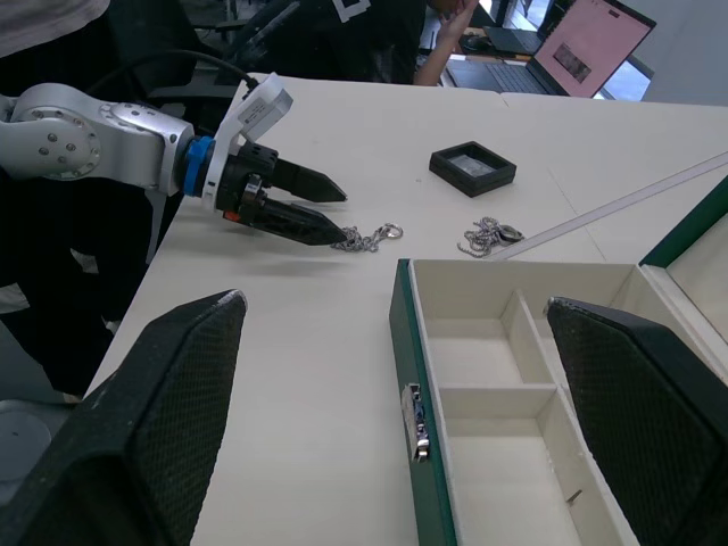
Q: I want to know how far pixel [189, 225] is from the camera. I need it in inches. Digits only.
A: 14.8
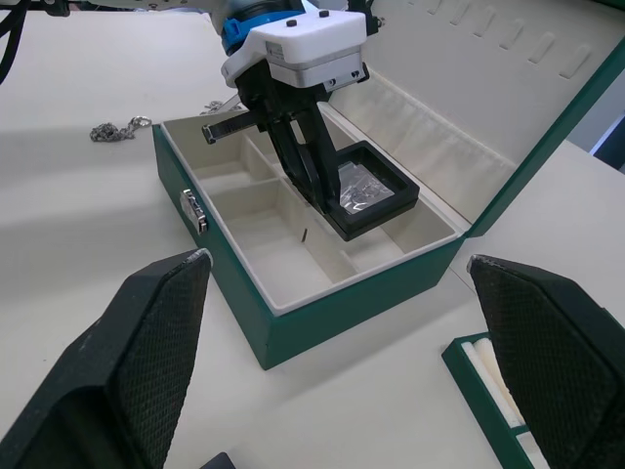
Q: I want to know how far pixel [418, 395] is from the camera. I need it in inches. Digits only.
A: 10.4
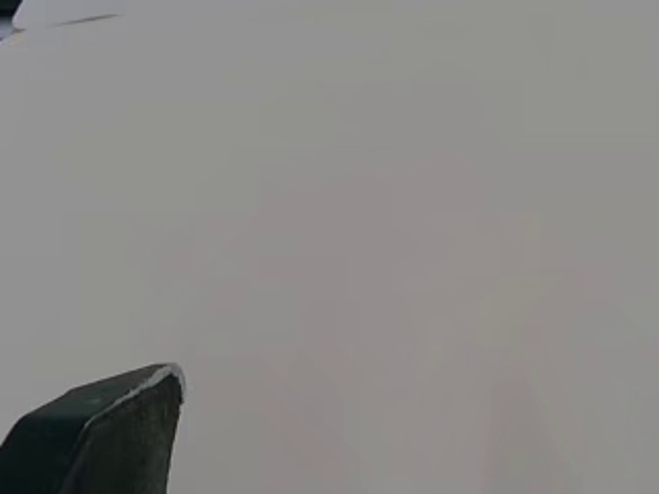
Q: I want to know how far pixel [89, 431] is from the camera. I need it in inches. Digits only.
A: 2.9
